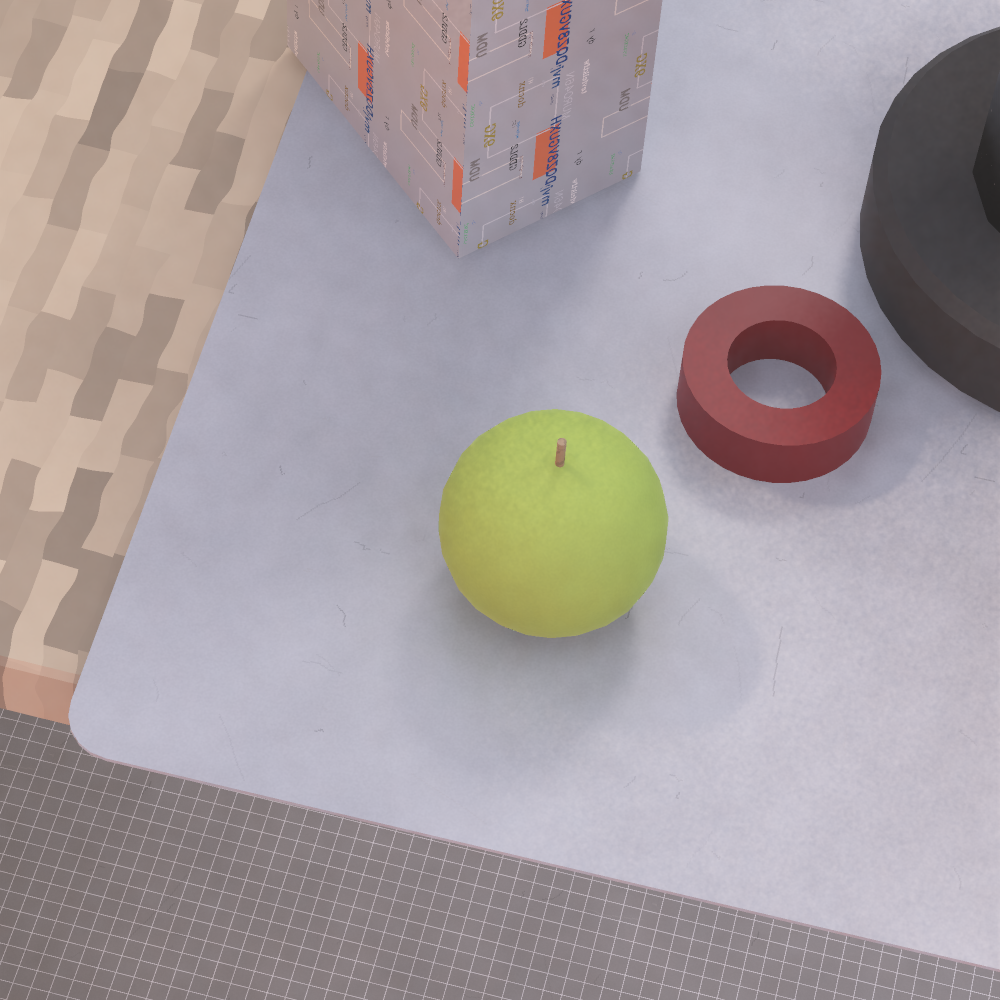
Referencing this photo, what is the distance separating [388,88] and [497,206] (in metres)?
0.05

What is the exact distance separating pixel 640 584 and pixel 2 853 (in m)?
0.91

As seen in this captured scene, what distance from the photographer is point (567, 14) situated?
2.780 ft

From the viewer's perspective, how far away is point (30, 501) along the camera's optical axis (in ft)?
2.81

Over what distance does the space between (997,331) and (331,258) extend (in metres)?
0.20

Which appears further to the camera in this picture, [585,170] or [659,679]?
[585,170]

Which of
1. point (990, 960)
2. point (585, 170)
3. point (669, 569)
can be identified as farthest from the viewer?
point (585, 170)

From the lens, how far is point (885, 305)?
89.8 cm

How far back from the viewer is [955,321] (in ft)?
2.85

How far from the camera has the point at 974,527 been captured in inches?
34.01

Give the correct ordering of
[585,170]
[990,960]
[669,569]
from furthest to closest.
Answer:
1. [585,170]
2. [669,569]
3. [990,960]

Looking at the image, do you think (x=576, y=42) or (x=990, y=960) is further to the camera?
(x=576, y=42)

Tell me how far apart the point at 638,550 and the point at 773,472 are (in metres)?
0.08

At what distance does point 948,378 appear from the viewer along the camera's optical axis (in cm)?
88.7

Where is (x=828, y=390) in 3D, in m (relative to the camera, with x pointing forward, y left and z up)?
(0.885, -0.097, 0.032)

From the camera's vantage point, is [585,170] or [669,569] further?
[585,170]

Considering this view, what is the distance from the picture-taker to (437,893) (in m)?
1.65

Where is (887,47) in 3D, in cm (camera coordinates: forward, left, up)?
(96.7, -12.5, 14.6)

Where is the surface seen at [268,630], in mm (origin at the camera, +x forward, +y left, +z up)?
(834, 64, -36)

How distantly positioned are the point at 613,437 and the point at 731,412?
6.1 cm

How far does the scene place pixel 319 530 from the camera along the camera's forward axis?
0.85 metres

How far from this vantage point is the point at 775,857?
2.629 ft

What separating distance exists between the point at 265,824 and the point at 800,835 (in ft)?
2.92
